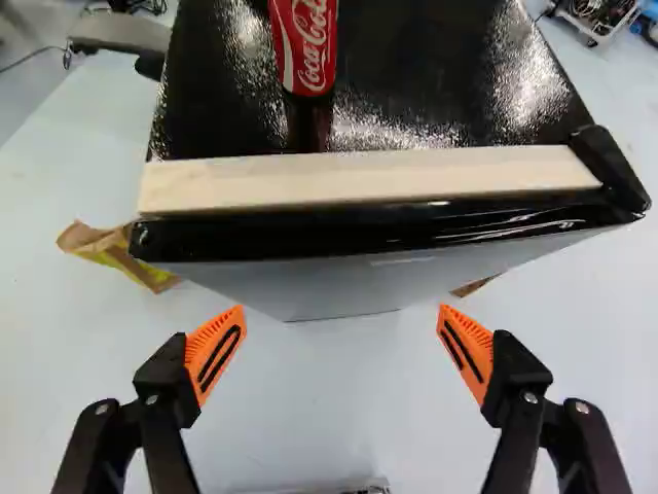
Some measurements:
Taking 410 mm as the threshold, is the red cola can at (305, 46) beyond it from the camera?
no
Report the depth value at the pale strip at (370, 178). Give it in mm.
roughly 226 mm
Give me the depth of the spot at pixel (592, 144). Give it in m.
roughly 0.24 m
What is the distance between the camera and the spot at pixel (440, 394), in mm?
roughly 906 mm
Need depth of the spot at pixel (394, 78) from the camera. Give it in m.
roughly 0.28 m
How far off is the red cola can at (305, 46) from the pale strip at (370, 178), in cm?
roughly 13 cm
